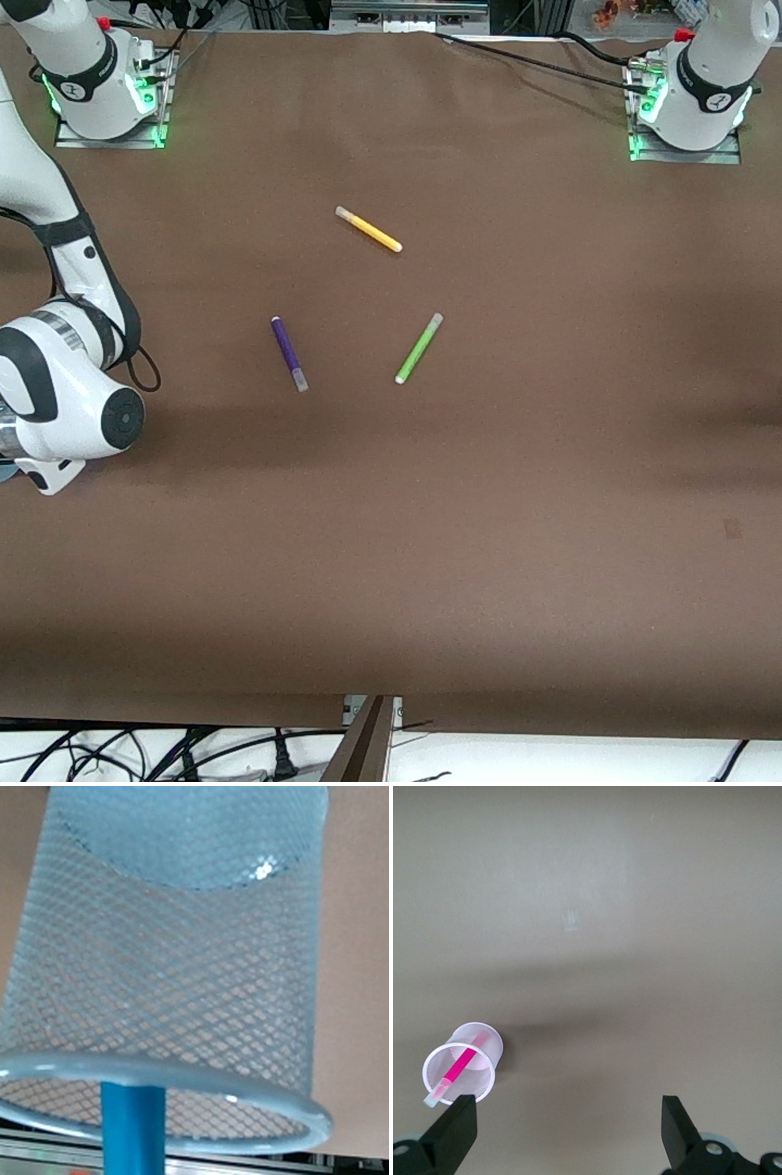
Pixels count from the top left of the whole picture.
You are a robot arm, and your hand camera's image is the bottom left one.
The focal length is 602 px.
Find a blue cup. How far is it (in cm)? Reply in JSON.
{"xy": [173, 916], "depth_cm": 12.1}
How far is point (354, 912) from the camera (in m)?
0.220
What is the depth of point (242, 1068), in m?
0.115
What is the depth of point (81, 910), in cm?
12.5
